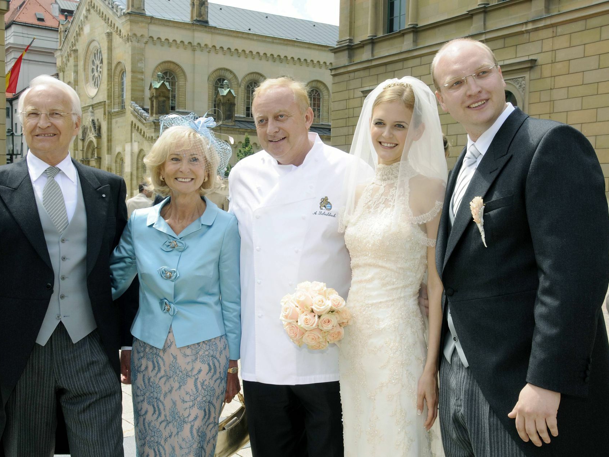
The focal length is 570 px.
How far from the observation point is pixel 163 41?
38.6 metres

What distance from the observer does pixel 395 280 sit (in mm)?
2869

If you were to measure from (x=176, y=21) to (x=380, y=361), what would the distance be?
40.2m

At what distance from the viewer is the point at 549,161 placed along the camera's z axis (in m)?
2.02

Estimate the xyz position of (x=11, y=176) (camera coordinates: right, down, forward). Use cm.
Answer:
(-145, -26, 278)

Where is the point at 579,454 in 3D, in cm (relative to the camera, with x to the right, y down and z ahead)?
(98, 81, 203)

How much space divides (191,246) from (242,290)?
1.29ft

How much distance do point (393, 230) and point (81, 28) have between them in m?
46.6

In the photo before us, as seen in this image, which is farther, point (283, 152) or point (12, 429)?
point (283, 152)

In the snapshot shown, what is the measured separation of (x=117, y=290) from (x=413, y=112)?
1.85m

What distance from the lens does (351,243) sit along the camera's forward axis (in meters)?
2.95

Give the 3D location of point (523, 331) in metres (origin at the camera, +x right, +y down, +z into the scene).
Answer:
(0.81, 0.38, 2.11)

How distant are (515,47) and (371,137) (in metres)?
16.3

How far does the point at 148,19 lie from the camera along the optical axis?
37.8 m

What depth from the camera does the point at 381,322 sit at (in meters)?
2.84

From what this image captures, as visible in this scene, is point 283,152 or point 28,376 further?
point 283,152

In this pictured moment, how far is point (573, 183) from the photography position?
1970mm

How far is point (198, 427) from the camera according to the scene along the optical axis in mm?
2963

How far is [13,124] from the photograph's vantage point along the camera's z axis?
1965 inches

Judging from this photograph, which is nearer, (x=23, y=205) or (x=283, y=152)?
(x=23, y=205)

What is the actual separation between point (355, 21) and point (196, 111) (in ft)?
67.0
